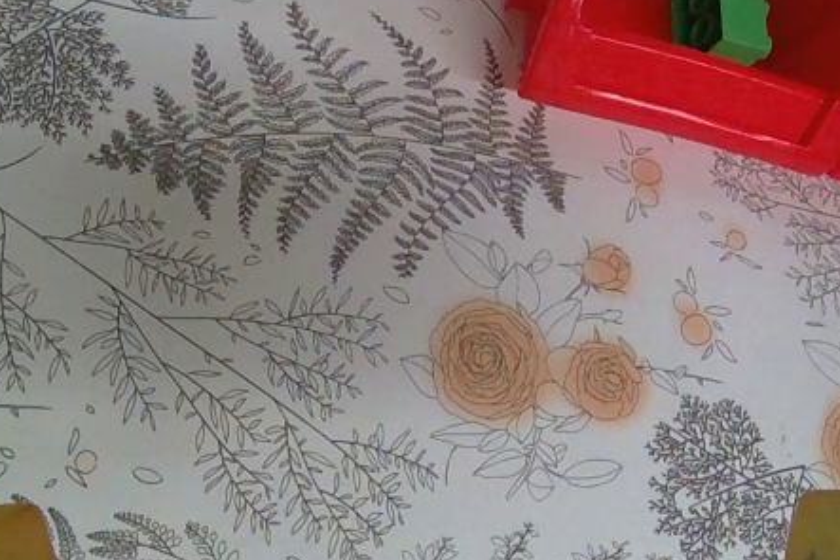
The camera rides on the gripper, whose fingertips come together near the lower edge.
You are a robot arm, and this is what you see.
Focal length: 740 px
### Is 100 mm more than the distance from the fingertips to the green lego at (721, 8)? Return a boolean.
False

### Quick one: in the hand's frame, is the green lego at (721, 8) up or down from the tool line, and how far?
39 mm up

